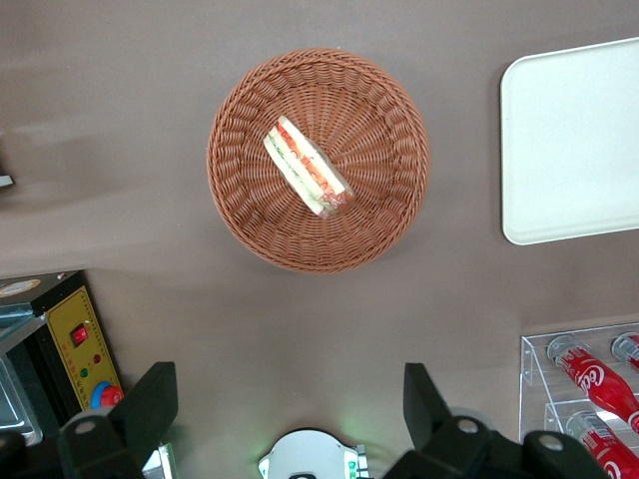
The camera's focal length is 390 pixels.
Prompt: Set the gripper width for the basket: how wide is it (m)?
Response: 0.290

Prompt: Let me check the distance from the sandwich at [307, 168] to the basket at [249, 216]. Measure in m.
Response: 0.135

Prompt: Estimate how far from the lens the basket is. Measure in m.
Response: 0.557

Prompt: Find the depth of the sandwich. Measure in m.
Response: 0.467

